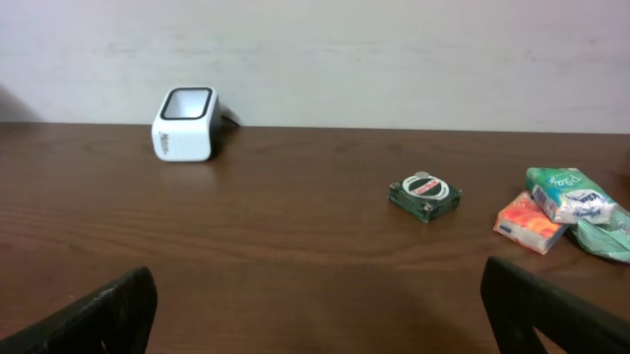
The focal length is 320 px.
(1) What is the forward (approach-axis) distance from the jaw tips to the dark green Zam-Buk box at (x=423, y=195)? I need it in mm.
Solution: 269 millimeters.
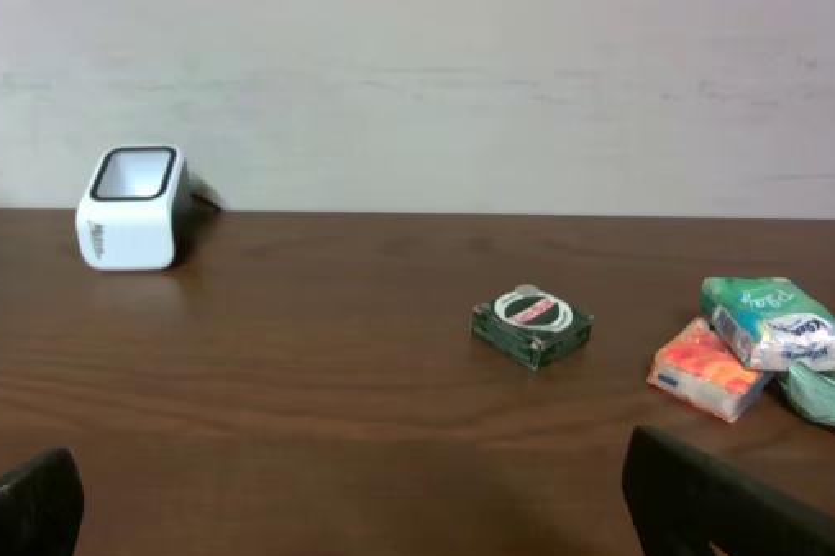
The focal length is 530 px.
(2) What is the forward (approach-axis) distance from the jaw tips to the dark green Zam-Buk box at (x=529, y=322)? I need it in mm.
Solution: 271 millimeters.
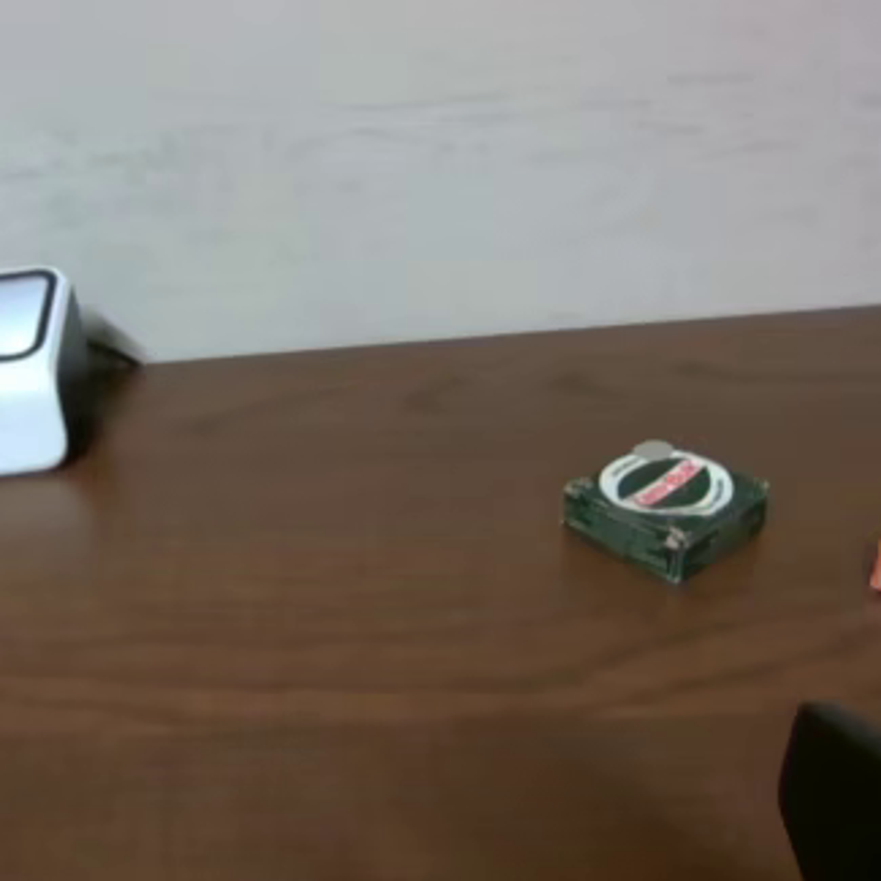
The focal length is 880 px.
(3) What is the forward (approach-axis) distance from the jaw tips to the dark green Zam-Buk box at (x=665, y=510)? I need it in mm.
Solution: 265 millimeters.
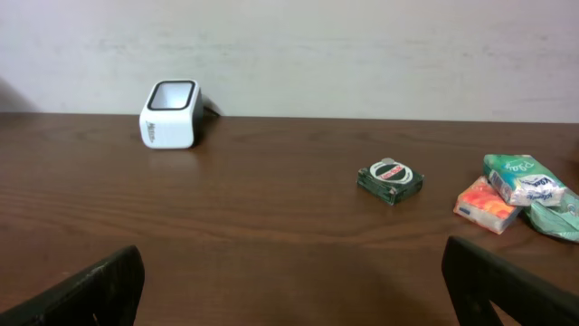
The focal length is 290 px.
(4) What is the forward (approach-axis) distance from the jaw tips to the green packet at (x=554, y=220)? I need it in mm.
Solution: 191 millimeters.
